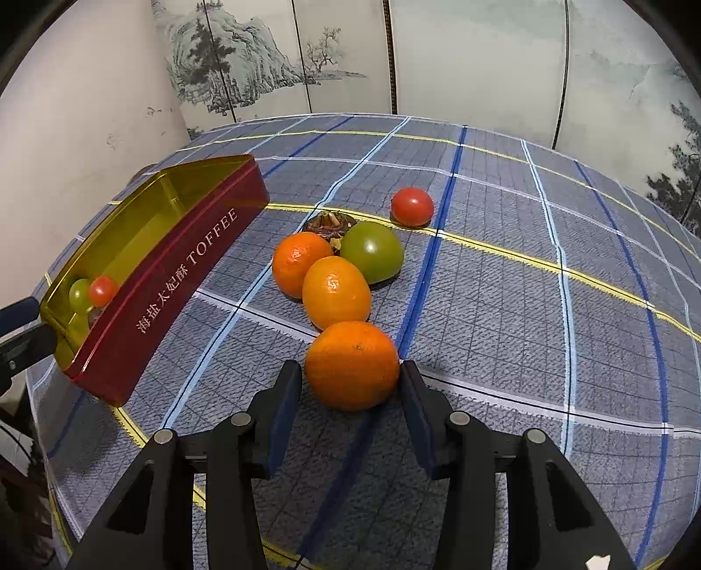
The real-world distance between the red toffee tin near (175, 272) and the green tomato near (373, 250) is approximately 13.3 cm.
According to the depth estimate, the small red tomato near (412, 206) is 17.9 cm from the camera.
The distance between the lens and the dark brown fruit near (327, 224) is 17.2 cm.
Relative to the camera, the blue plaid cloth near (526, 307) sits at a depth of 14.1 cm.
